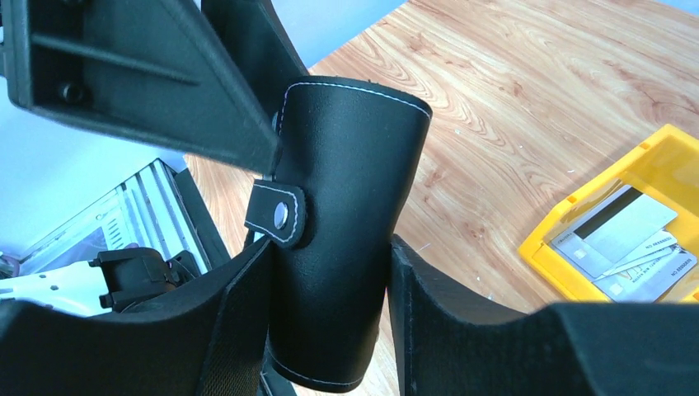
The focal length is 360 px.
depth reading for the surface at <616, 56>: 18.7 inches.
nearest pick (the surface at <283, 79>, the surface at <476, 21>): The surface at <283, 79>.
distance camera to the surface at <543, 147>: 17.5 inches.
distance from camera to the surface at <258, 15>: 5.9 inches.
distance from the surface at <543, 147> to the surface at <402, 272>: 16.6 inches.
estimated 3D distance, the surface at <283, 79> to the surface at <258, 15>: 1.1 inches.
